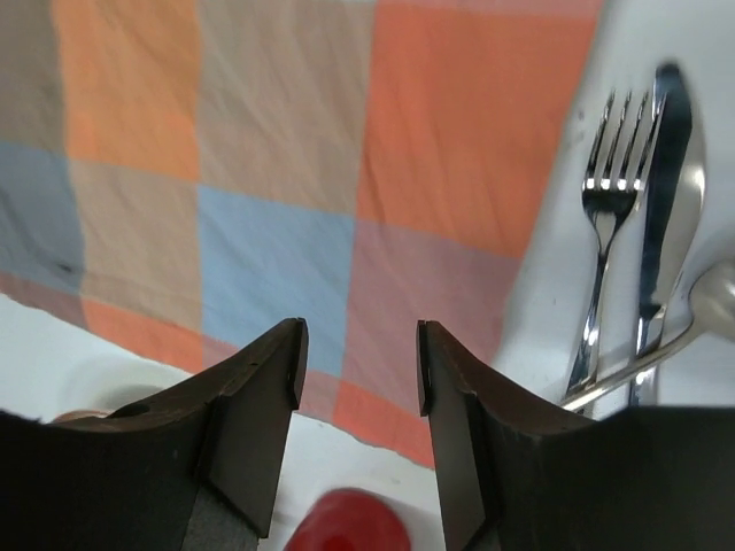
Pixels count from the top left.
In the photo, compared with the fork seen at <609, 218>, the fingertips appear lower.
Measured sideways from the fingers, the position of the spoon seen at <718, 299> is 0.16 metres to the right.
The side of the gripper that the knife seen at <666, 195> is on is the right.
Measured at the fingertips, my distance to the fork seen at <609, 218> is 0.14 metres.
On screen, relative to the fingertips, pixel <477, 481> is lower.
